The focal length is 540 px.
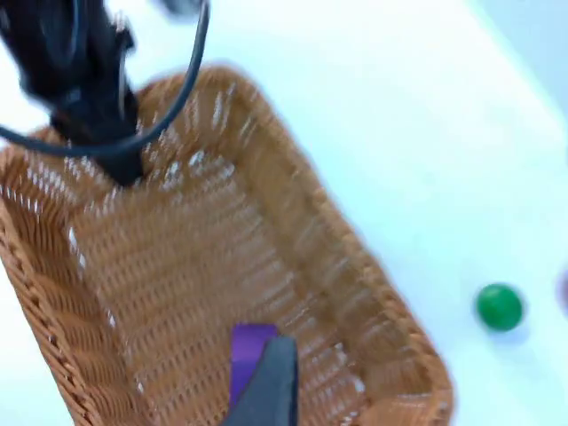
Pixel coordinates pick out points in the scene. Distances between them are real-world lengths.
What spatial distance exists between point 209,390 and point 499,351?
10.60 inches

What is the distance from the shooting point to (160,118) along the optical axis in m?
0.449

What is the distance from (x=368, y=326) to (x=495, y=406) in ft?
0.495

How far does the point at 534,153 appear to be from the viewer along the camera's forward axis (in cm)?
60.4

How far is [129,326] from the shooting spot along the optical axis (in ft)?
1.541

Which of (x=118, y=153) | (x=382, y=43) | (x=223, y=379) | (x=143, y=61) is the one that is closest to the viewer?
(x=118, y=153)

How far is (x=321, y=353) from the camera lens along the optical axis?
47.5cm

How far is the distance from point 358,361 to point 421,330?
92 mm

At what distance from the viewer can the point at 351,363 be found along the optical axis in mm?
475

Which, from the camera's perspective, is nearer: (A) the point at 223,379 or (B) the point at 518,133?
(A) the point at 223,379

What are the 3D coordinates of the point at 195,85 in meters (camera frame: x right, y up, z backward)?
(-0.072, 0.118, -0.448)

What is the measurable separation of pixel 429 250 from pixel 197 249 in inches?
9.00

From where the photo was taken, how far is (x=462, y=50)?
2.127ft

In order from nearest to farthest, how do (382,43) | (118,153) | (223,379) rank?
1. (118,153)
2. (223,379)
3. (382,43)

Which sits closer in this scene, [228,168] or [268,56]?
[228,168]

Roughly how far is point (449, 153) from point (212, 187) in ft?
0.851

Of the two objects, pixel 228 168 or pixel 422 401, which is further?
pixel 228 168

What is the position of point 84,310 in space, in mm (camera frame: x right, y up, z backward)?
(-157, -65, -431)

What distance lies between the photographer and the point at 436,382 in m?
0.397

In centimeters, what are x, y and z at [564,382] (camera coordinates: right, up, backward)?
(26.0, -14.3, -50.5)

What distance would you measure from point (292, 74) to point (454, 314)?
308 mm

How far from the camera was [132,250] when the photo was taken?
497mm

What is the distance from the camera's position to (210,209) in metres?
0.523
